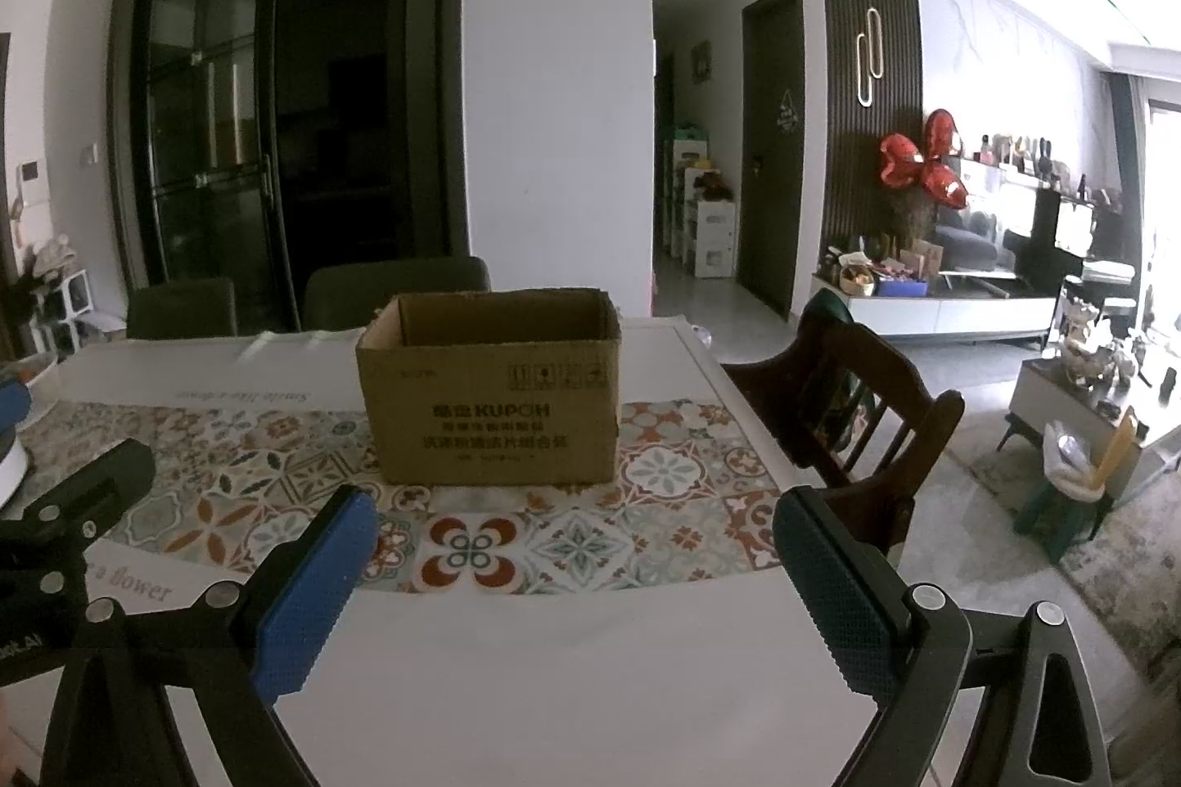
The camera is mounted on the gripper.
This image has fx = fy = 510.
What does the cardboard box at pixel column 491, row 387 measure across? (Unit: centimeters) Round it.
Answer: Around 23 cm
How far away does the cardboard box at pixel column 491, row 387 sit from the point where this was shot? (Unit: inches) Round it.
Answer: Around 17 in
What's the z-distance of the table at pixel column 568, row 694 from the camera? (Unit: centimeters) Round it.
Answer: Around 27 cm
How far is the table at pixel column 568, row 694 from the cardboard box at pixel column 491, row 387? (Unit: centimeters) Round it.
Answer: Around 25 cm
